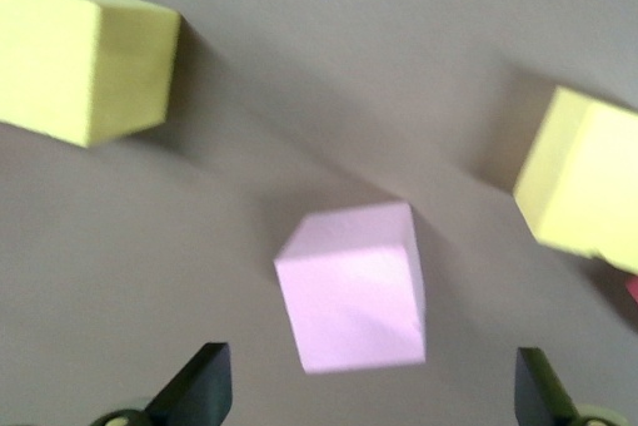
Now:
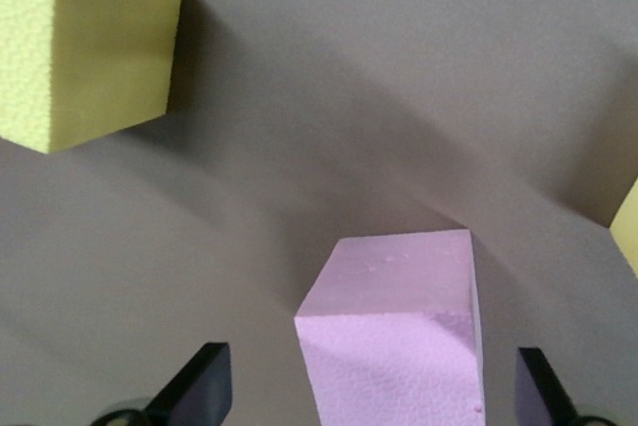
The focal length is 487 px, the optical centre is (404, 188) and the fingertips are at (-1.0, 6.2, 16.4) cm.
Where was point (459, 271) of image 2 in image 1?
[402, 229]
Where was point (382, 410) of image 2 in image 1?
[345, 334]
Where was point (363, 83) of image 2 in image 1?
[322, 92]
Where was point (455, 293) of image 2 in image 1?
[398, 241]
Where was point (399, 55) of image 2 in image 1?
[349, 70]
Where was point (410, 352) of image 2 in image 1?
[364, 286]
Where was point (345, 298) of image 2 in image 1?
[314, 250]
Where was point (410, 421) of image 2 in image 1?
[367, 341]
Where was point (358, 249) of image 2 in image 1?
[322, 220]
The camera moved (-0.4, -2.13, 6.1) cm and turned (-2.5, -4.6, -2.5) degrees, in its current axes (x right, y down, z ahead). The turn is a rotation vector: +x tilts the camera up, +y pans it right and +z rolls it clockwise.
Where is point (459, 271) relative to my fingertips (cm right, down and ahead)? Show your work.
Match in image 1: (402, 229)
Lens distortion: small
With the camera's turn undone = (402, 229) rotated by (2.5, 4.6, 2.5) degrees = (440, 208)
Shift in y = 208 − 271 = -63 px
Pixels from centre = 208 − 188 = 20 px
Depth = (focal length × move down − pixels from centre × move ahead) / shift = (487 × (-2.13) − 20 × 6.1) / (-63) = (-1037.31 − 122) / (-63) = -1159.31 / (-63) = 18.4 cm
Right of the camera = (x − centre x) × depth / focal length = (459 − 404) × 18.4 / 487 = 2.1 cm
Down from the camera = (y − centre y) × depth / focal length = (271 − 188) × 18.4 / 487 = 3.1 cm
From the fingertips = (right, down, depth) − fingertips = (2.1, 3.1, 18.4) − (-1.0, 6.2, 16.4) = (3.1, -3.1, 2.0) cm
Between the fingers? no
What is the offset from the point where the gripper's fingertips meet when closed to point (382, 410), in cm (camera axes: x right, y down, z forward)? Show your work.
Match in image 1: (345, 334)
Lens distortion: small
With the camera's turn undone = (345, 334) rotated by (2.5, 4.6, 2.5) degrees = (379, 308)
Shift in y = 308 − 410 = -102 px
Pixels from centre = 308 − 188 = 120 px
Depth = (focal length × move down − pixels from centre × move ahead) / shift = (487 × (-2.13) − 120 × 6.1) / (-102) = (-1037.31 − 732) / (-102) = -1769.31 / (-102) = 17.3 cm
Right of the camera = (x − centre x) × depth / focal length = (382 − 404) × 17.3 / 487 = -0.8 cm
Down from the camera = (y − centre y) × depth / focal length = (410 − 188) × 17.3 / 487 = 7.9 cm
From the fingertips = (right, down, depth) − fingertips = (-0.8, 7.9, 17.3) − (-1.0, 6.2, 16.4) = (0.2, 1.7, 0.9) cm
Between the fingers? no
